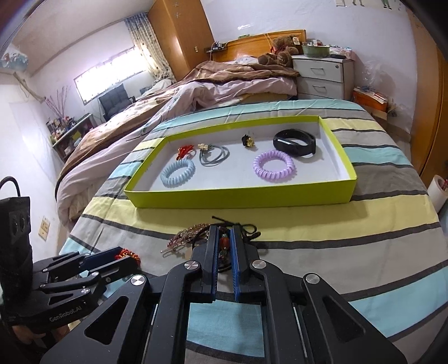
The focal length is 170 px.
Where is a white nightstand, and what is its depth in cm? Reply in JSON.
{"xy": [324, 77], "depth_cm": 84.5}
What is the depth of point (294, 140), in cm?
24.7
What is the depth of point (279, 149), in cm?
23.3
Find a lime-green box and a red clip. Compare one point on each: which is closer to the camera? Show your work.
Lime-green box: at (307, 185), depth ≈ 14.0 cm
Red clip: at (185, 149), depth ≈ 28.3 cm
Depths: 14.0 < 28.3
Closer to the camera: lime-green box
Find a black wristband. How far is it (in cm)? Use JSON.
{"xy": [290, 147], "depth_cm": 21.2}
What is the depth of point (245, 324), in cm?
9.9
